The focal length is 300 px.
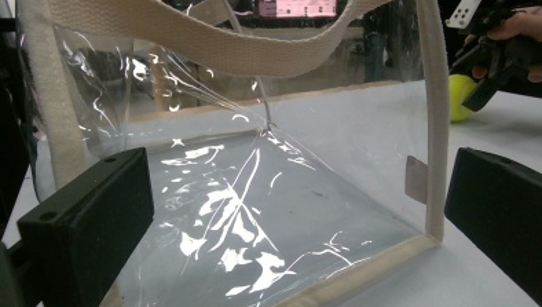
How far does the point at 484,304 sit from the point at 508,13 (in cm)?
37.2

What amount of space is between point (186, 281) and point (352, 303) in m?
0.098

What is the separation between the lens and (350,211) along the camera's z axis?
24.1 centimetres

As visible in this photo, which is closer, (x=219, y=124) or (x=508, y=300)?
(x=508, y=300)

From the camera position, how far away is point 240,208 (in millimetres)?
245

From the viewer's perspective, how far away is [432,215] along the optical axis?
0.647ft

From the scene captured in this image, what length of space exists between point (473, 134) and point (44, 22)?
459 mm

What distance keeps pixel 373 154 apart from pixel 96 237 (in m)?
0.311

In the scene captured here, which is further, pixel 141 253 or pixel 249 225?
pixel 249 225

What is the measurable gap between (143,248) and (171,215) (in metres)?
0.037

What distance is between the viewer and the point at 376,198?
257 mm

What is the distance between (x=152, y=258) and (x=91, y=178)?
0.482 ft

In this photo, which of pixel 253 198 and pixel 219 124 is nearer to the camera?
pixel 253 198

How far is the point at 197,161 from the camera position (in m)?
0.316

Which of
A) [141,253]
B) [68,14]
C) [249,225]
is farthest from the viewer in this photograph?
[249,225]

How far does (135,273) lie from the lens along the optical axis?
0.185 m

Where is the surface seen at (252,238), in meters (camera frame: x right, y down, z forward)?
(-0.013, 0.061, 0.213)

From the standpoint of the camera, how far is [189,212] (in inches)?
9.45

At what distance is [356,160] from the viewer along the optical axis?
0.322 m

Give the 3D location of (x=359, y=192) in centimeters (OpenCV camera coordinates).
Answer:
(7.9, 3.4, 26.6)

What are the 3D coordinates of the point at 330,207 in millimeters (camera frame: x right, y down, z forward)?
(49, 44, 246)

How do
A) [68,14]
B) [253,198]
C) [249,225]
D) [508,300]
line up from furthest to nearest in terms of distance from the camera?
[253,198] → [249,225] → [508,300] → [68,14]

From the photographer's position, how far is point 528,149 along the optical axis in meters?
0.356
